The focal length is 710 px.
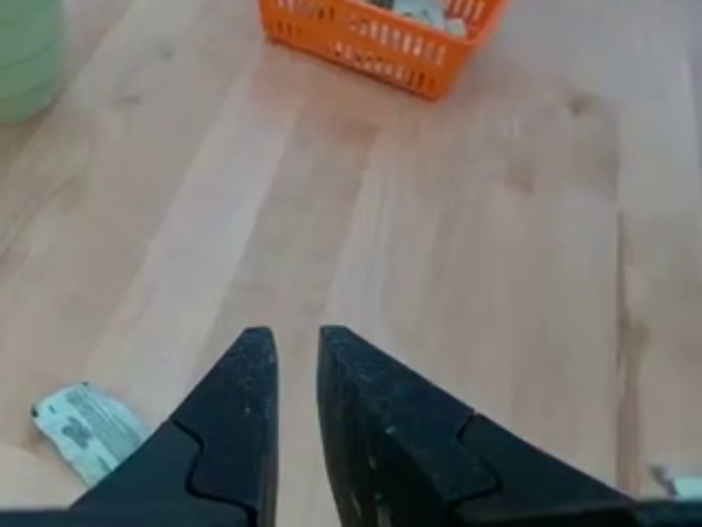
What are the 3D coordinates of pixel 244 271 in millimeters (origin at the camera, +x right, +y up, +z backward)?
(-54, -4, -354)

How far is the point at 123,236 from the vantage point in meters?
0.352

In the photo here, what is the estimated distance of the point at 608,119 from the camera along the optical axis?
0.468m

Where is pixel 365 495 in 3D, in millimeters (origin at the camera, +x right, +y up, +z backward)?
(1, -27, -85)

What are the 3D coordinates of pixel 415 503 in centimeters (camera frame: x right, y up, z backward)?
(0.6, -2.2, -7.0)

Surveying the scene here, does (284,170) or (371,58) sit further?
(371,58)

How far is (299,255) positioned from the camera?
1.198 ft

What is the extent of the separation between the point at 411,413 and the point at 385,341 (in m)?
0.267

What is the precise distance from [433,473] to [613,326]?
0.329 meters

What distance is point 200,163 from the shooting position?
1.283ft

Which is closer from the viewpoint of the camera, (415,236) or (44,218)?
(44,218)

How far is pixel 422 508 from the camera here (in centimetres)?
6.8

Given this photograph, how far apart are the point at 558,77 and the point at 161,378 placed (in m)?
0.329

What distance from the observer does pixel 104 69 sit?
424 millimetres

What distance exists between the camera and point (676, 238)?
41.5 centimetres

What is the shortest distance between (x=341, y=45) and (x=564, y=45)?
0.167 meters

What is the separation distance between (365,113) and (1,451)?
0.909 feet

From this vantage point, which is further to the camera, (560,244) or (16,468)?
(560,244)

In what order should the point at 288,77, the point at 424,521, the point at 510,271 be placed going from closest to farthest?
the point at 424,521 < the point at 510,271 < the point at 288,77

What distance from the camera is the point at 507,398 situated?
1.110ft

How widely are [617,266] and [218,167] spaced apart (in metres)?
0.216

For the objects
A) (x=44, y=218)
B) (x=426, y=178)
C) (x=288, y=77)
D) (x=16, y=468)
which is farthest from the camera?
(x=288, y=77)

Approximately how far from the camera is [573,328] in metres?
0.368
